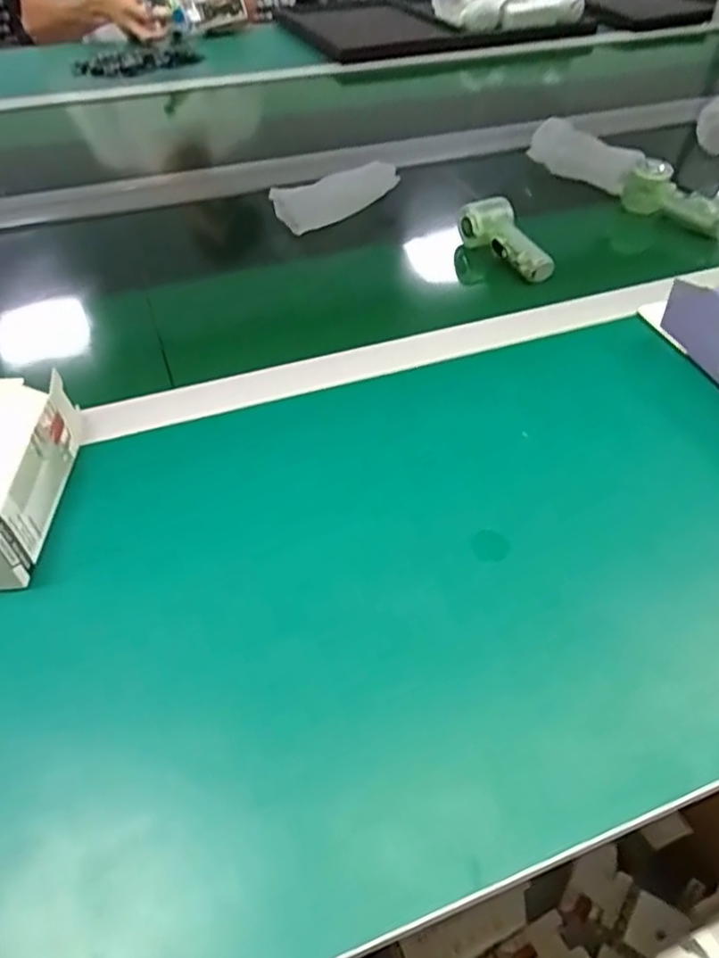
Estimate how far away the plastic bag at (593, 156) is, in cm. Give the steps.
Edge pixels: (532, 136), (627, 175)
Real size ~ 12.8 cm
Size in pixels = sqrt((627 - 532)**2 + (175 - 136)**2) = 103 px
Focal length ~ 640 px
Distance from the camera = focal length * real size / size in pixels = 640 * 12.8 / 103 = 79.5 cm
